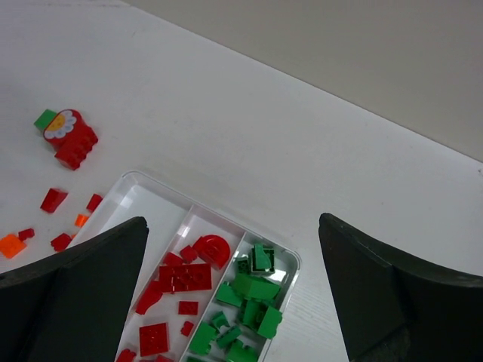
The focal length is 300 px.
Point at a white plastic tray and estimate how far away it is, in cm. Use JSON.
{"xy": [178, 220], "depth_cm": 42.6}
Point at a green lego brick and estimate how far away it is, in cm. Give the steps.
Pixel: (49, 115)
Opposite edges: (37, 127), (52, 111)
Size in the image = sqrt((52 - 37)^2 + (127 - 111)^2) = 22 px
Real size ≈ 3.2 cm
Distance from the camera = focal length * real size / size in the image = 300 * 3.2 / 22 = 43.6 cm
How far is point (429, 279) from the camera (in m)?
0.066
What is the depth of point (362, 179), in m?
0.494
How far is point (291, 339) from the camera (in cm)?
38.6
